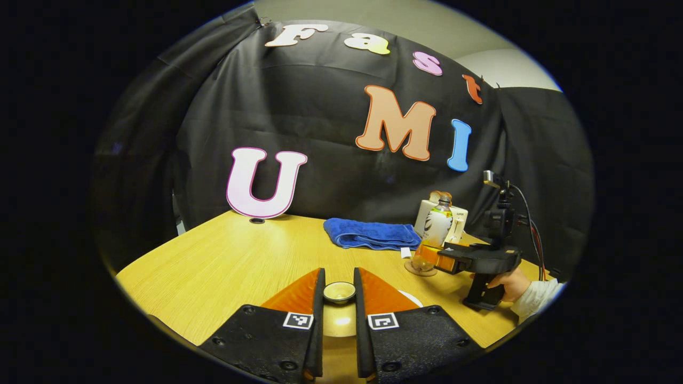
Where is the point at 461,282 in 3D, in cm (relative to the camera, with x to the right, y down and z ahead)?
(28.0, 22.4, 26.7)

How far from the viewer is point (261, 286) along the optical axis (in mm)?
219

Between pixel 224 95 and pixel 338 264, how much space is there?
79.4 cm

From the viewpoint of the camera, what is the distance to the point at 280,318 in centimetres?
6.5

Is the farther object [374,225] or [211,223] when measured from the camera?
[374,225]

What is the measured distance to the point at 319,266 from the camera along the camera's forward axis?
1.072ft

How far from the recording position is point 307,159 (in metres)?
0.62

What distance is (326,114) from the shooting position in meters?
0.58

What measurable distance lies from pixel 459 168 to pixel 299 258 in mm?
790

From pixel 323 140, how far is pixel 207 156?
46.6 cm

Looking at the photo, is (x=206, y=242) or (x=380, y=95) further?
(x=380, y=95)

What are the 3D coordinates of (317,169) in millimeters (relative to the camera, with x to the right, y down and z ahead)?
(-83, -117, 635)

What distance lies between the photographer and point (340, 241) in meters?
0.46

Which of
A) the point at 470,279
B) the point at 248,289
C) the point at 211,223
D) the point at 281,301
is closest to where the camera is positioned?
the point at 281,301

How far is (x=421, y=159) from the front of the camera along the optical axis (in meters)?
0.65

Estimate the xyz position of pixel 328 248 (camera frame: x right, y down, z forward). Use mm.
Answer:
(-29, 155, 431)

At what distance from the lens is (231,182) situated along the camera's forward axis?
1.831ft

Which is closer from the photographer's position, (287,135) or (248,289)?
(248,289)

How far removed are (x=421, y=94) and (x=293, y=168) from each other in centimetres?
68.8

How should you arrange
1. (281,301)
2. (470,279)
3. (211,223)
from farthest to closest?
(211,223), (470,279), (281,301)

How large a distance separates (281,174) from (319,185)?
15.6 centimetres

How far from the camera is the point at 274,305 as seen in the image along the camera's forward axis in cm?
8.4

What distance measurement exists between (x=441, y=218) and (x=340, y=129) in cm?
49.3
